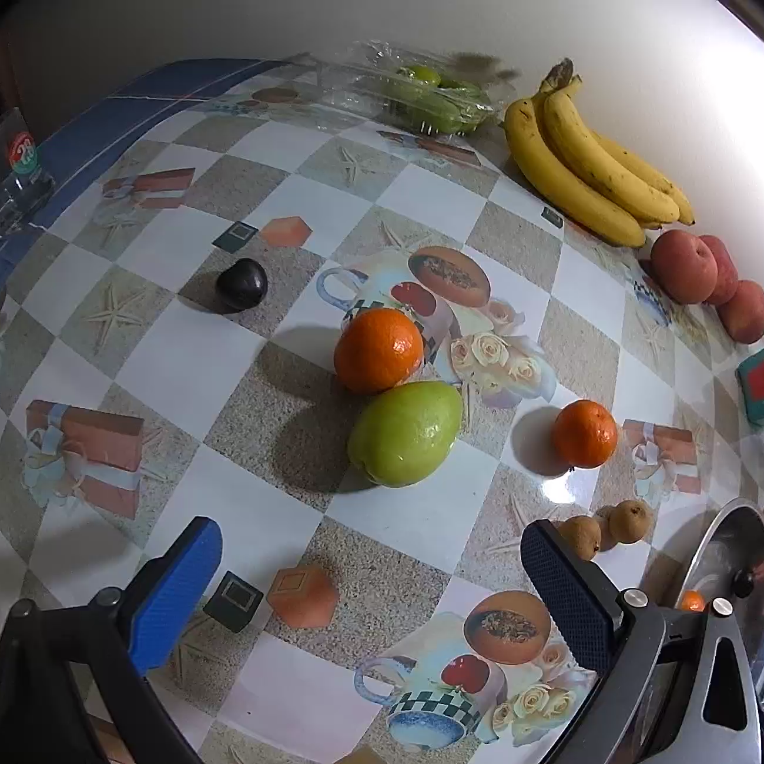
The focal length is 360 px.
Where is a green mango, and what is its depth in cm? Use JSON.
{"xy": [402, 436], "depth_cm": 13.6}
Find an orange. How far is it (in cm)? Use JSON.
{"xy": [379, 348], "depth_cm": 14.4}
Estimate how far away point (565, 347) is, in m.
0.20
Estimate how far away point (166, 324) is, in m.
0.17
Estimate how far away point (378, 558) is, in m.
0.15
